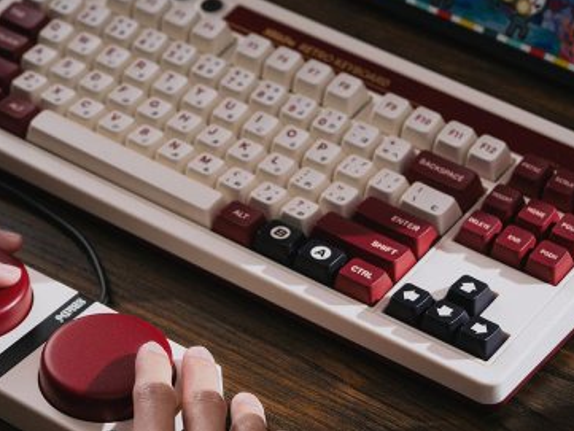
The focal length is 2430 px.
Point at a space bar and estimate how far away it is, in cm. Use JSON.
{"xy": [124, 167], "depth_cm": 114.0}
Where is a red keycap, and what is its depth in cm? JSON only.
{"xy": [364, 244], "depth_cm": 109.3}
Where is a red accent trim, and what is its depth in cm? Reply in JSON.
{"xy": [433, 99], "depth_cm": 117.5}
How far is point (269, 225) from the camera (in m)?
1.110
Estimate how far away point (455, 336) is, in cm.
106.1
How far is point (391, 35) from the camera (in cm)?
125.4
